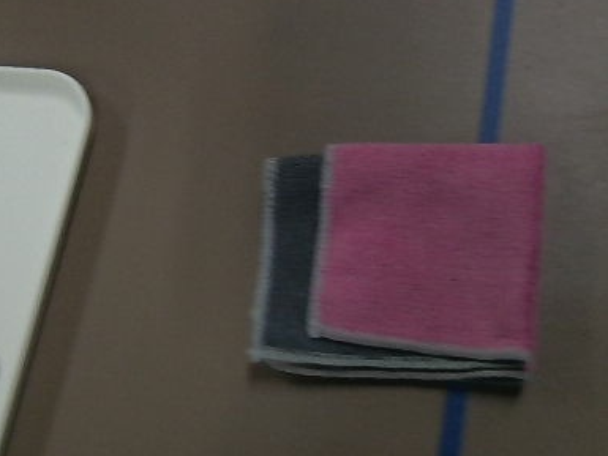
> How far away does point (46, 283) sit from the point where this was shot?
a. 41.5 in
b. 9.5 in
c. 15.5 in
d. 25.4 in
c.
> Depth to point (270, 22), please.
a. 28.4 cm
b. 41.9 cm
b.
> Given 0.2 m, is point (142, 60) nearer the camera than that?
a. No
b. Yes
a.
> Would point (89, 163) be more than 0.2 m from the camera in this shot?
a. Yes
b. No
a.
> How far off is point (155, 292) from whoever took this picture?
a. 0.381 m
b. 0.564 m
a.
